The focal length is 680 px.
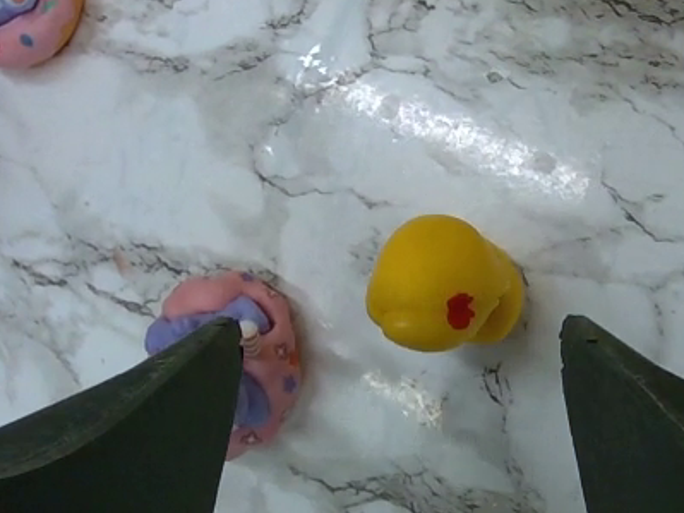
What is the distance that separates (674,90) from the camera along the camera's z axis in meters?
0.198

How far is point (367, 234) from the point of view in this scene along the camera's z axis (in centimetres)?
23.7

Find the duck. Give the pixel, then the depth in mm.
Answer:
[444, 285], 170 mm

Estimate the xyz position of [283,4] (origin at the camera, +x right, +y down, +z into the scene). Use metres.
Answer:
(-0.022, -0.095, 0.255)

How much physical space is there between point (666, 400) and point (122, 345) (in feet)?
0.745

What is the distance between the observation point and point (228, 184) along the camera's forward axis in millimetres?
260

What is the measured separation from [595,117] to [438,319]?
9.1 centimetres

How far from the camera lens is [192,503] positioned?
0.407ft

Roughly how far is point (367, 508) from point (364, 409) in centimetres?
3.4

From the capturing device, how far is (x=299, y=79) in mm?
251

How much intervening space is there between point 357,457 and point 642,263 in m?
0.115

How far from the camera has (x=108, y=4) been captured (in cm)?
28.9

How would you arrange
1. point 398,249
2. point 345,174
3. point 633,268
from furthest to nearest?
point 345,174 > point 633,268 > point 398,249

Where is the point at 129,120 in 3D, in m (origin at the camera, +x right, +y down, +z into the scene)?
(-0.084, -0.054, 0.281)

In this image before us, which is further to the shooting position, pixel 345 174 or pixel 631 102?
pixel 345 174

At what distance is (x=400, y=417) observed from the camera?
228 mm

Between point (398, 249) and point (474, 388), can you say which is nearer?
point (398, 249)

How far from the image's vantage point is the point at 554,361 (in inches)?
8.20
